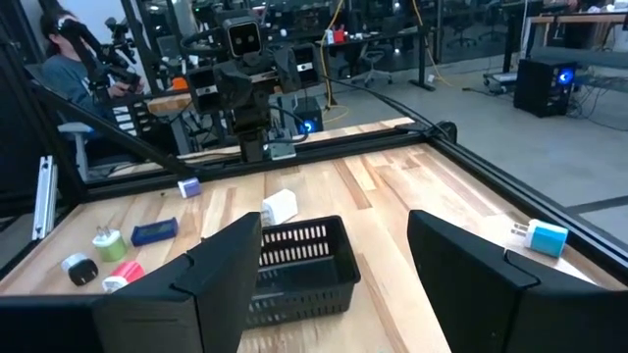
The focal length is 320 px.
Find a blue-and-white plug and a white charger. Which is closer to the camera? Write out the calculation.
Blue-and-white plug: at (546, 235), depth: about 35.1 cm
White charger: at (280, 209), depth: about 47.3 cm
Compare the depths: 35.1 < 47.3
Closer: blue-and-white plug
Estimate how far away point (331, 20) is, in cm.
352.1
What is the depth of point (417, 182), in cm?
54.3
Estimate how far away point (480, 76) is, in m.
4.09
